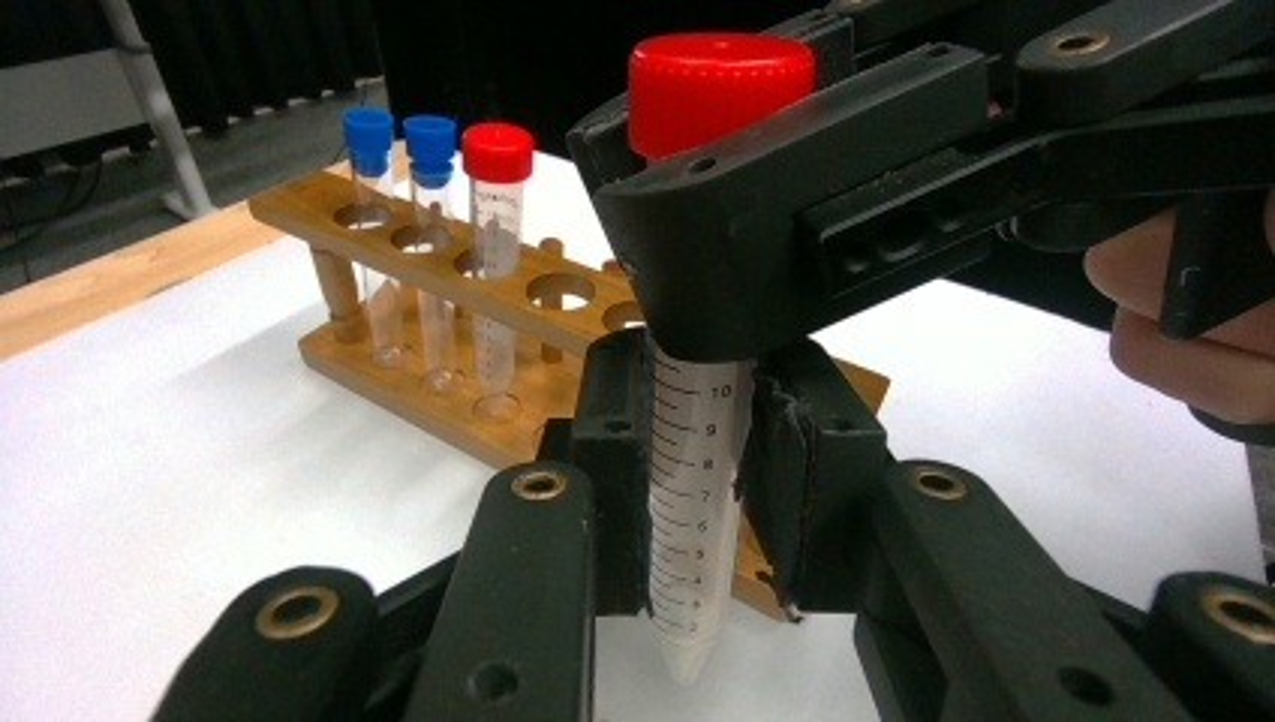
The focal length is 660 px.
Which word wrongly describes where the red screw cap at (497, 145) is relative to the red-capped graduated tube at (711, 79), left or right?
=> Right.
Would a rightward swipe starting at the red-capped graduated tube at (711, 79), as seen by the camera, head toward the red screw cap at (497, 145)?
=> No.
